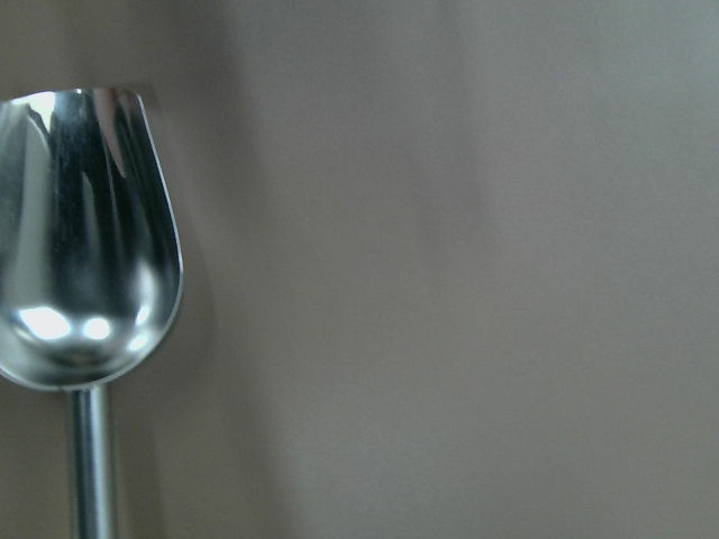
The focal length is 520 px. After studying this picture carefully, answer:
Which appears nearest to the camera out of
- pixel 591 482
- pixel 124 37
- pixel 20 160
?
pixel 20 160

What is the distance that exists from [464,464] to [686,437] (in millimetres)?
128

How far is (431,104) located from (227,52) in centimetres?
11.2

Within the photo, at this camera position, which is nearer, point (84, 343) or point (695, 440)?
point (84, 343)

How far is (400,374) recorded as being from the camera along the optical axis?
0.938 ft

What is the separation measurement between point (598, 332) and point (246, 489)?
21.3cm

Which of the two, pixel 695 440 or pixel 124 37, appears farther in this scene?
pixel 695 440

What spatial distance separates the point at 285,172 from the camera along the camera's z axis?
10.95 inches

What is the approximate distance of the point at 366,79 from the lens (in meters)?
0.28

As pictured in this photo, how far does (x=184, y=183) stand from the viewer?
27.6 centimetres

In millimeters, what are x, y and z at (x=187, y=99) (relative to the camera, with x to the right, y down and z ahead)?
(-92, -89, 274)

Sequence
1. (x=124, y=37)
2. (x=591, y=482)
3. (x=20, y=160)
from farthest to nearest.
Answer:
(x=591, y=482), (x=124, y=37), (x=20, y=160)

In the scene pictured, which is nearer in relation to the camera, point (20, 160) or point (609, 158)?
point (20, 160)

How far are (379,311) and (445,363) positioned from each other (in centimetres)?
4.7

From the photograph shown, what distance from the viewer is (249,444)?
0.28m

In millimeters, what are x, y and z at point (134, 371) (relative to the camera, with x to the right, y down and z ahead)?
(-122, 56, 281)

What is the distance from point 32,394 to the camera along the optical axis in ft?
0.91

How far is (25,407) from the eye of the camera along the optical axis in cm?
27.7

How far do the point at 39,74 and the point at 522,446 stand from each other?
0.33m

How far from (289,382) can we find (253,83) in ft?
0.53

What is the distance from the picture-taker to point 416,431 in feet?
0.94

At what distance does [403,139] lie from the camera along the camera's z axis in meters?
0.28

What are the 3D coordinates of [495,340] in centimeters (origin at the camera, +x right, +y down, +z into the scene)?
(7.5, 4.0, 28.7)
